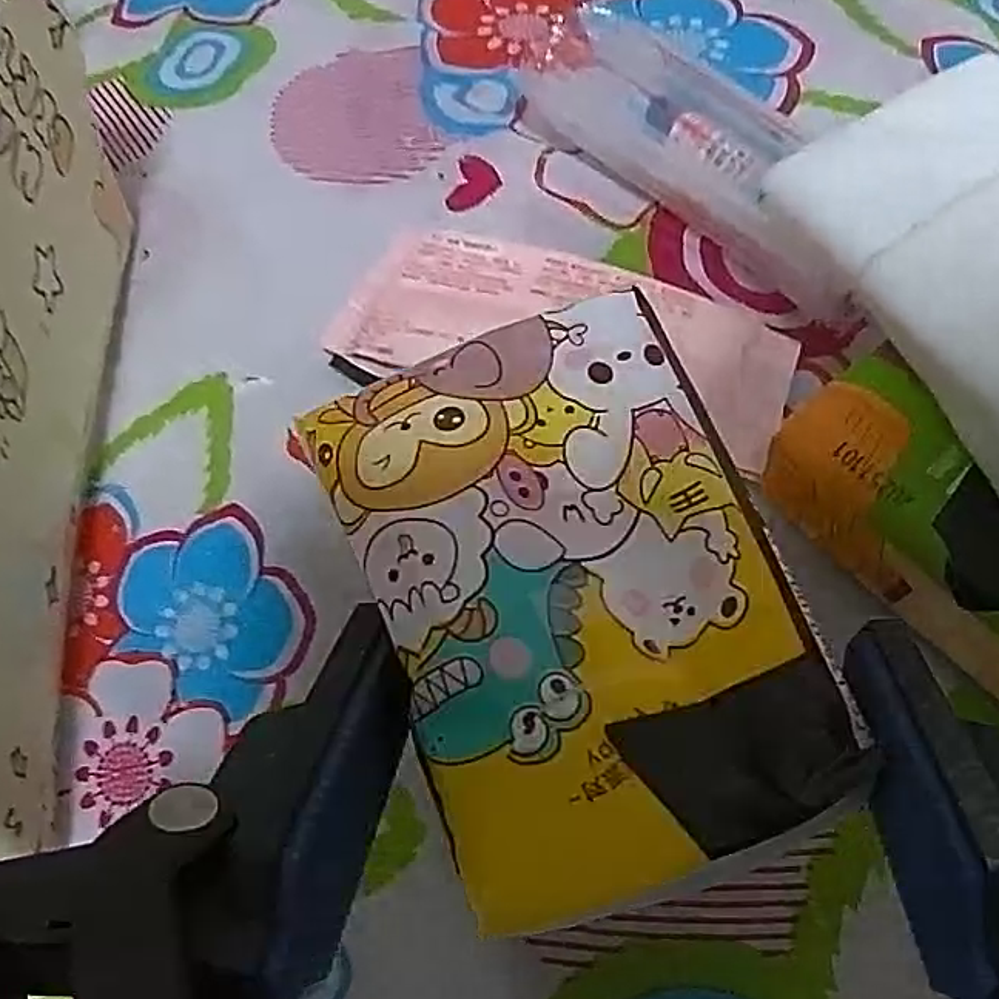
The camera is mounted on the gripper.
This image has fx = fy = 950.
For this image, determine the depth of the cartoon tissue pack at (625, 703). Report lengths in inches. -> 4 in
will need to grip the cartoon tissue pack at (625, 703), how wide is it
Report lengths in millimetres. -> 44 mm
